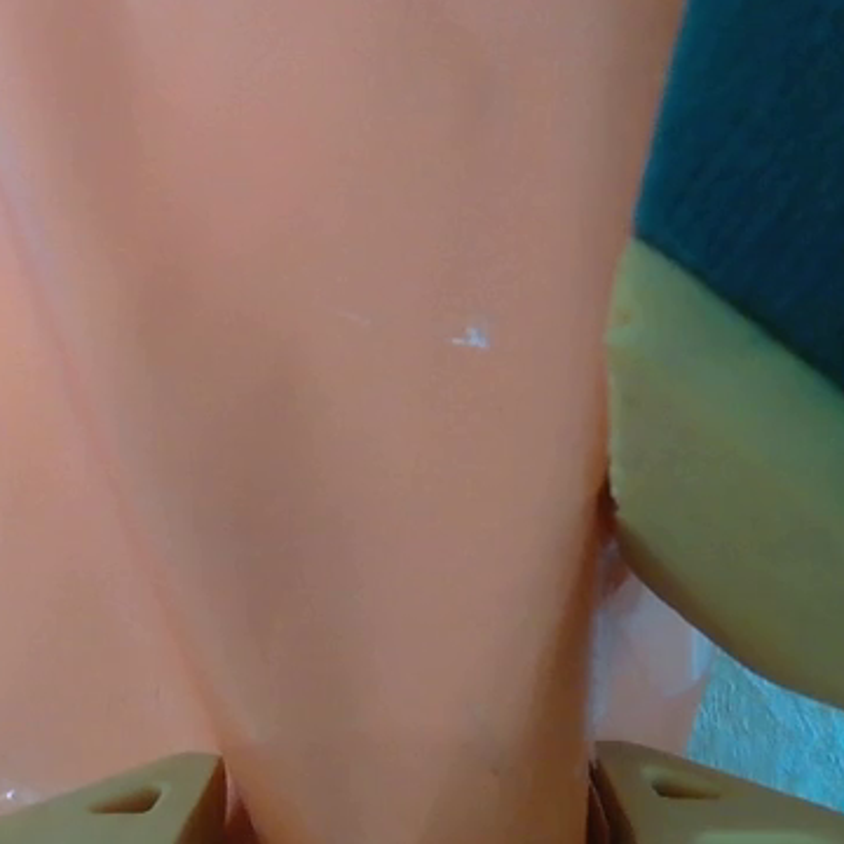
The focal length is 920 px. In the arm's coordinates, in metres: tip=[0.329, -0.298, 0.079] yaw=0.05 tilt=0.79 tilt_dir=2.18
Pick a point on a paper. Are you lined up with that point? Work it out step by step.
Paper: at (380, 486)
Going straight down, the gripper lands at: (399, 787)
Offset right in the picture ≈ 0.010 m, after correcting for the viewing angle (in raw pixels, the point is left of the landing spot)
Offset up in the picture ≈ 0.027 m
Picture right, in the arm's axes = (cos(yaw), sin(yaw)) = (cos(0.05), sin(0.05)) = (0.999, 0.050)
Picture up, in the arm's axes = (-sin(yaw), cos(yaw)) = (-0.050, 0.999)
Move = offset right · picture right + offset up · picture up = 0.010 · (0.999, 0.050) + 0.027 · (-0.050, 0.999) = (0.009, 0.027) m
Target = tip + move = (0.329, -0.298) + (0.009, 0.027) = (0.338, -0.271) m
Length of the move = √(0.009² + 0.027²) = 0.028 m
Lined up (within 0.02 m)? 0.028 ≥ 0.02, so no
